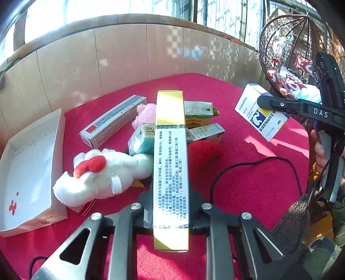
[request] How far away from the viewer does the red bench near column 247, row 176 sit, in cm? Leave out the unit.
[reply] 18.3
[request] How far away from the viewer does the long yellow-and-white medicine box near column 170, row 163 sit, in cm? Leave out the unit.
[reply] 8.0
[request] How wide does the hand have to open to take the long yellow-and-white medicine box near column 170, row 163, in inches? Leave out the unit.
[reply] 0.8
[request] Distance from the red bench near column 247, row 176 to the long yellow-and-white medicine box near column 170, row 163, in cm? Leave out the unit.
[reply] 16.6
